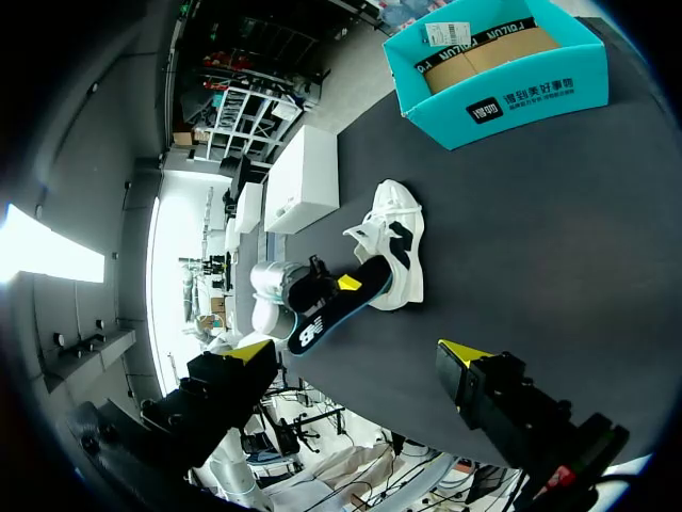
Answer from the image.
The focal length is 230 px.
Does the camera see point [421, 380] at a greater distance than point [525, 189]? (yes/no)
yes
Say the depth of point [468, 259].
Roughly 0.381 meters.
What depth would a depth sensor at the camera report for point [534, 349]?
Its depth is about 0.264 meters.
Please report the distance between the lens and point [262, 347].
0.099 meters from the camera.
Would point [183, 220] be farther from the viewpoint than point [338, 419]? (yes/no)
yes
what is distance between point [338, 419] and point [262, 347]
Roughly 2.390 meters in a straight line.
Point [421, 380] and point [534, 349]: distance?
They're about 0.260 meters apart.
